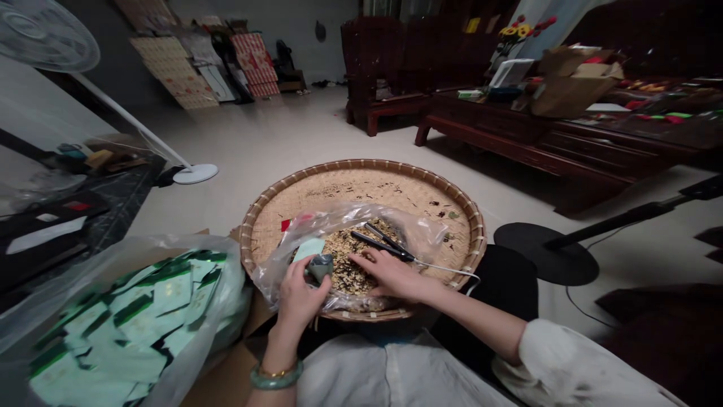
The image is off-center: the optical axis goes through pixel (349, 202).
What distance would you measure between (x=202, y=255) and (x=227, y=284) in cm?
26.7

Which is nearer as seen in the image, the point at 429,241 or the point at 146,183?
the point at 429,241

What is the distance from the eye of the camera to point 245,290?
1.330 feet

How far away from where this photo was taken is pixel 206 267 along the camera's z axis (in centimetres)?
41.2

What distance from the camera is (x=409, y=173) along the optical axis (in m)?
0.698

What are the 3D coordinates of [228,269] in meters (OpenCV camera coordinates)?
(-0.233, 0.171, 0.340)

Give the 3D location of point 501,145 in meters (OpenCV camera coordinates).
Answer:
(1.062, -0.532, 1.228)

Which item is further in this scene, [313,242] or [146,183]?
[146,183]

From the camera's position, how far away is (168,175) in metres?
1.618

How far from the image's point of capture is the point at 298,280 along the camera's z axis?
0.295m

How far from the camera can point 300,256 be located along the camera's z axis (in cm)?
42.4

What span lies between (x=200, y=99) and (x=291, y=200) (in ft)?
15.263

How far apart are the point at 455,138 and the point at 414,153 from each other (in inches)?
14.55

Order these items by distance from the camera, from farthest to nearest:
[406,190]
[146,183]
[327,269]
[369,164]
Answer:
1. [146,183]
2. [369,164]
3. [406,190]
4. [327,269]

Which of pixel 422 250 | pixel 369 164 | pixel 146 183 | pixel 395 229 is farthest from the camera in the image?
pixel 146 183

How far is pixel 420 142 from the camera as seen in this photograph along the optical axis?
5.634 ft

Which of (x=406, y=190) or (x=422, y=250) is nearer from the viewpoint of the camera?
(x=422, y=250)

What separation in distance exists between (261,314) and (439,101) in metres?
1.976

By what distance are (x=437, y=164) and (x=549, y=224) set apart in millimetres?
966

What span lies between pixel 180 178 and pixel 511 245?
2.500 meters

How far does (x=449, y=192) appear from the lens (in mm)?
583

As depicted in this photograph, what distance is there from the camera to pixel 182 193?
146.0cm

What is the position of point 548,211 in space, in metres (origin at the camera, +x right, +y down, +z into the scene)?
(1.263, 0.070, 1.113)
